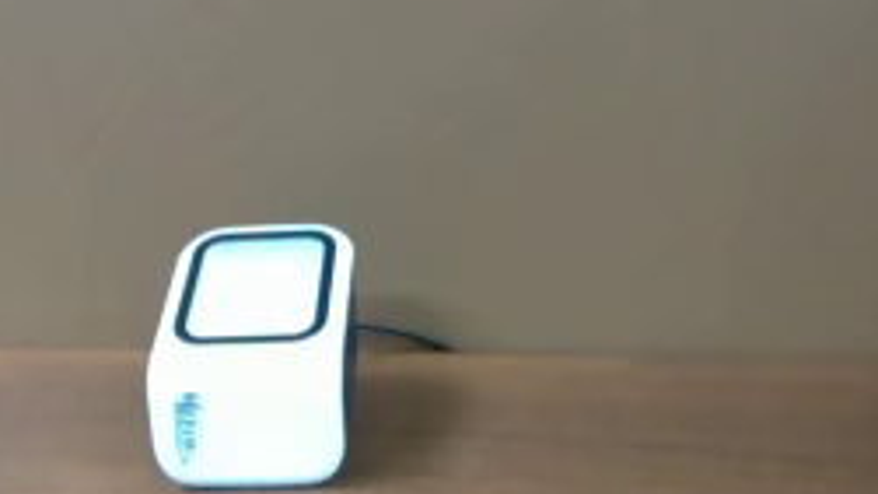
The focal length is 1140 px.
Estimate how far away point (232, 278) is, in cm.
55.2
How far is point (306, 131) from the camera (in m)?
0.61
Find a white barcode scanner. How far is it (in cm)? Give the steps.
Location: (253, 327)
Edge pixels: (152, 355), (351, 355)
Apparent size = 351 - 152 = 199 px
True size ≈ 9.1 cm
Depth = focal length · true size / apparent size = 1140 · 9.1 / 199 = 52.1 cm
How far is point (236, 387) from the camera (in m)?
0.50
